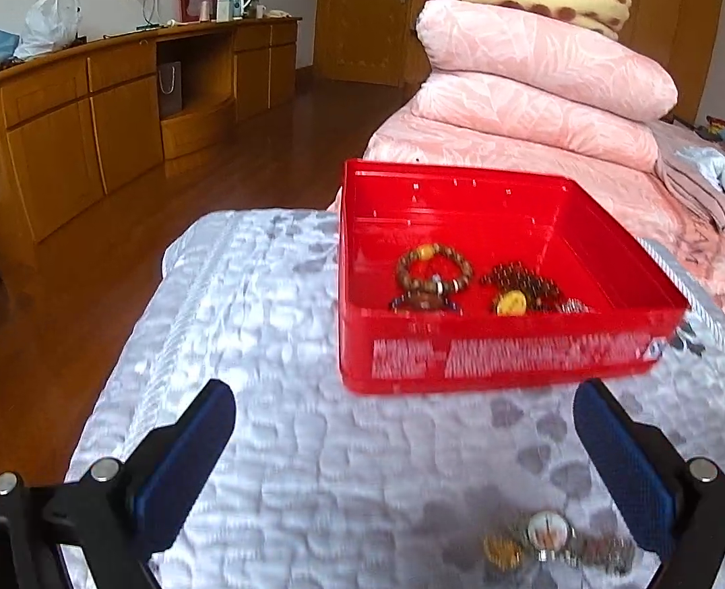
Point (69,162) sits 114.8 cm from the camera.
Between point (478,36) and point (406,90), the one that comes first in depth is point (478,36).
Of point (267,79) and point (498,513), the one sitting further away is point (267,79).
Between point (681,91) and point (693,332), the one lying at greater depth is point (681,91).
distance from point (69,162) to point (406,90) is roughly 304.4 cm
